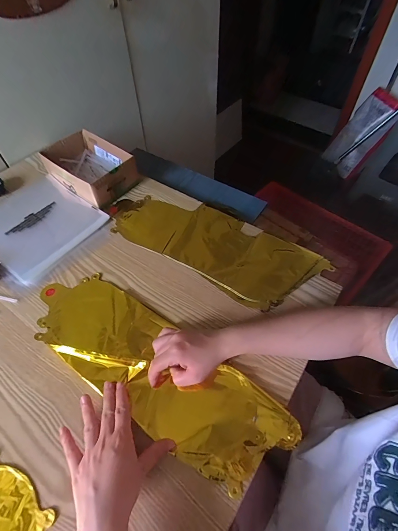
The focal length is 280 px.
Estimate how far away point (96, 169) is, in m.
0.612
